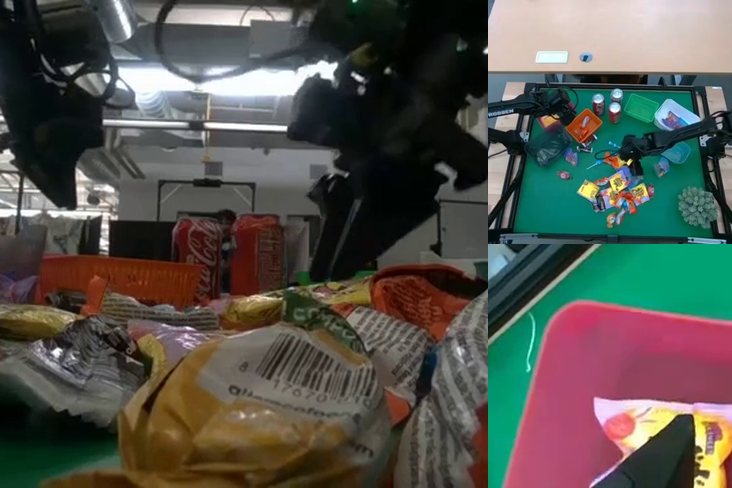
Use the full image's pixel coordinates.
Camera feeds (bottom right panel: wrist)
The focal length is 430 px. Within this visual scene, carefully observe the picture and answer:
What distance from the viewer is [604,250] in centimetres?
29.0

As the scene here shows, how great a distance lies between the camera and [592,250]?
295 millimetres

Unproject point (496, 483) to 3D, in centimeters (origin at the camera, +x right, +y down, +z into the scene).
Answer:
(-7.0, 7.5, 28.7)

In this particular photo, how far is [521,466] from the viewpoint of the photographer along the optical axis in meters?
0.21

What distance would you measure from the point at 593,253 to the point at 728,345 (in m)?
0.14

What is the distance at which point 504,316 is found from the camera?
306 millimetres

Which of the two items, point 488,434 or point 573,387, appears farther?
point 488,434

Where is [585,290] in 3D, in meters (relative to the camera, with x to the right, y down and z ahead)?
(-0.015, -0.050, 0.290)

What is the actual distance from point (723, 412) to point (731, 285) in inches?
3.27

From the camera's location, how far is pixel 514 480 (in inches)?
8.07

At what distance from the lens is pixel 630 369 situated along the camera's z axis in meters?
0.24

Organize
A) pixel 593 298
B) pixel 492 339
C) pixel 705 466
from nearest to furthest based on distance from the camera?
pixel 705 466
pixel 593 298
pixel 492 339

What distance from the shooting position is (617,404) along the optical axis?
0.730 ft

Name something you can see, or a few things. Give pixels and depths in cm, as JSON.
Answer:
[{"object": "pink bin", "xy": [672, 373], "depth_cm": 23.5}, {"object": "yellow candy packet", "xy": [711, 478], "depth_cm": 20.5}]

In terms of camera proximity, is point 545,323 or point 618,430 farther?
point 545,323

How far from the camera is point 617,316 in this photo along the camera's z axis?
206 millimetres

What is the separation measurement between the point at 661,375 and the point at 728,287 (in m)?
0.07

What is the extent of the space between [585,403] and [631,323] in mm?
52
